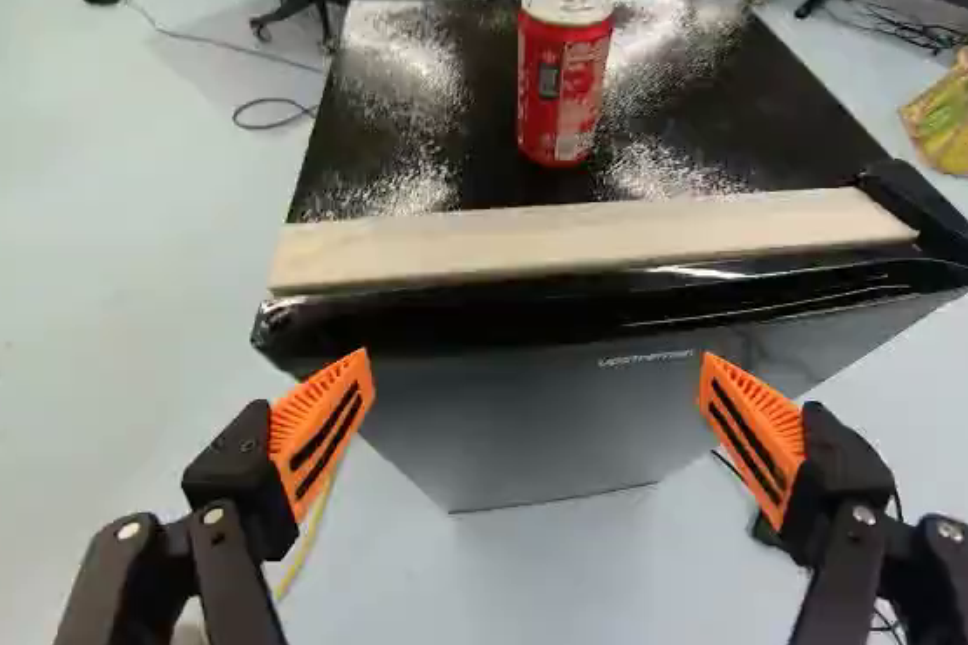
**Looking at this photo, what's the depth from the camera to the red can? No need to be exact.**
Roughly 258mm.

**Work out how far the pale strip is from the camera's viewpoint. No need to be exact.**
That's 276mm.

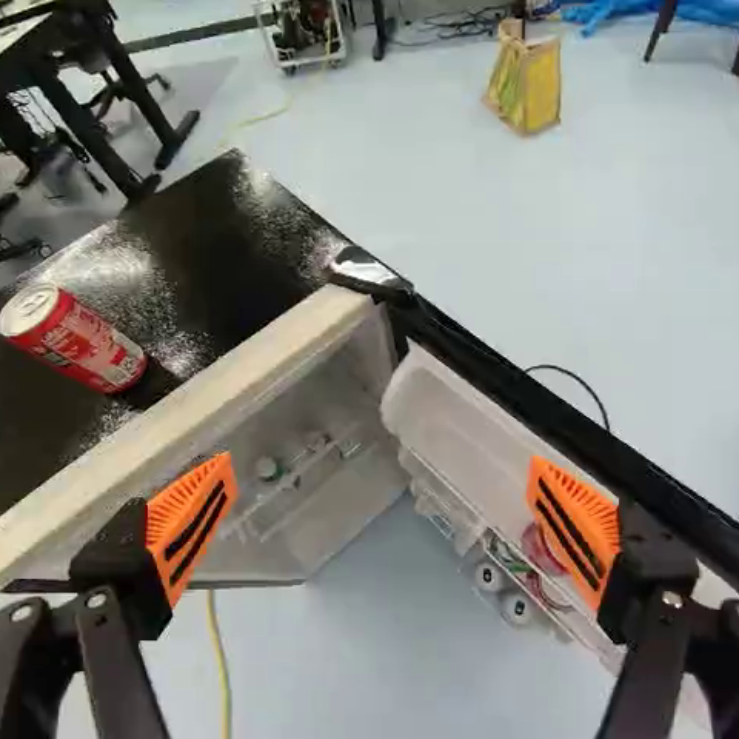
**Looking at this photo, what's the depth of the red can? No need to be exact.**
Roughly 313mm.

